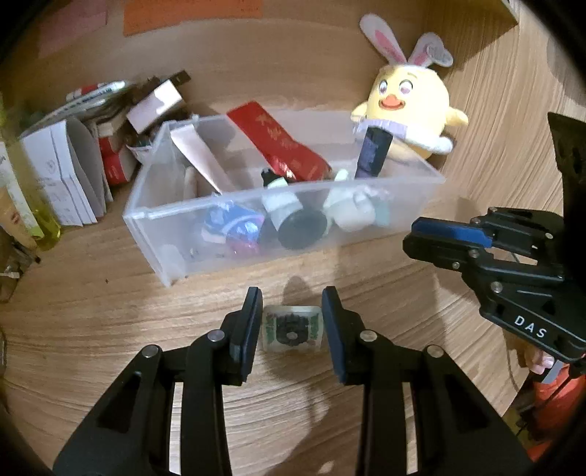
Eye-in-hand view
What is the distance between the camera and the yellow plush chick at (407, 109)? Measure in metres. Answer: 0.267 metres
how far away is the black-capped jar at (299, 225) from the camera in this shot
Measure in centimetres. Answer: 16.4 centimetres
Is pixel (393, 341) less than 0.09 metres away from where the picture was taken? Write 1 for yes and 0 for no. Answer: 0
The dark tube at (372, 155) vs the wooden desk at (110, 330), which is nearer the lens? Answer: the wooden desk
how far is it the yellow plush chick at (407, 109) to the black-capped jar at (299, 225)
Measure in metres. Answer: 0.267 metres
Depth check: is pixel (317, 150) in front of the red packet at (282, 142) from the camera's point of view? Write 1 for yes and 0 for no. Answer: 0
